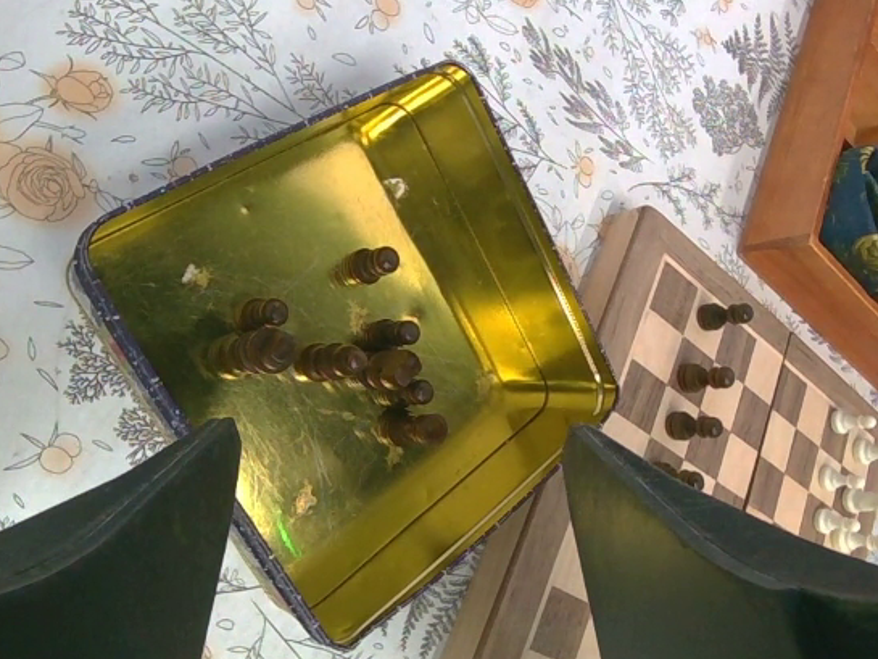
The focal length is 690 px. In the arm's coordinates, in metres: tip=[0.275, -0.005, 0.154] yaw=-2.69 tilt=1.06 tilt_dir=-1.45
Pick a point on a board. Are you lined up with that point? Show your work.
Board: at (522, 646)
Going straight down, the gripper lands at: (225, 427)
Gap right in the picture: about 0.134 m
Gap up in the picture: about -0.101 m
Picture right, in the arm's axes = (cos(yaw), sin(yaw)) = (cos(-2.69), sin(-2.69)) = (-0.900, -0.436)
Picture up, in the arm's axes = (-sin(yaw), cos(yaw)) = (0.436, -0.900)
Move = gap right * picture right + gap up * picture up = 0.134 * (-0.900, -0.436) + (-0.101) * (0.436, -0.900) = (-0.165, 0.032) m
Target = tip + move = (0.275, -0.005) + (-0.165, 0.032) = (0.110, 0.027) m
Length of the move = sqrt((-0.165)^2 + 0.032^2) = 0.168 m
Lined up (within 0.02 m)? 0.168 >= 0.02, so no
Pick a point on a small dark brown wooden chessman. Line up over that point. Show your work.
Small dark brown wooden chessman: at (716, 316)
Going straight down, the gripper lands at: (225, 427)
Gap right in the picture: about 0.261 m
Gap up in the picture: about 0.060 m
Picture right, in the arm's axes = (cos(yaw), sin(yaw)) = (cos(-2.69), sin(-2.69)) = (-0.900, -0.436)
Picture up, in the arm's axes = (-sin(yaw), cos(yaw)) = (0.436, -0.900)
Move = gap right * picture right + gap up * picture up = 0.261 * (-0.900, -0.436) + 0.060 * (0.436, -0.900) = (-0.209, -0.168) m
Target = tip + move = (0.275, -0.005) + (-0.209, -0.168) = (0.066, -0.173) m
Length of the move = sqrt((-0.209)^2 + (-0.168)^2) = 0.268 m
Lined up already (within 0.02 m)? 0.268 >= 0.02, so no
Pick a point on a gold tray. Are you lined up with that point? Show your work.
Gold tray: at (361, 514)
Going straight down, the gripper lands at: (225, 427)
Gap right in the picture: about 0.059 m
Gap up in the picture: about -0.038 m
Picture right, in the arm's axes = (cos(yaw), sin(yaw)) = (cos(-2.69), sin(-2.69)) = (-0.900, -0.436)
Picture up, in the arm's axes = (-sin(yaw), cos(yaw)) = (0.436, -0.900)
Move = gap right * picture right + gap up * picture up = 0.059 * (-0.900, -0.436) + (-0.038) * (0.436, -0.900) = (-0.070, 0.008) m
Target = tip + move = (0.275, -0.005) + (-0.070, 0.008) = (0.205, 0.003) m
Length of the move = sqrt((-0.070)^2 + 0.008^2) = 0.070 m
Lined up (within 0.02 m)? 0.070 >= 0.02, so no
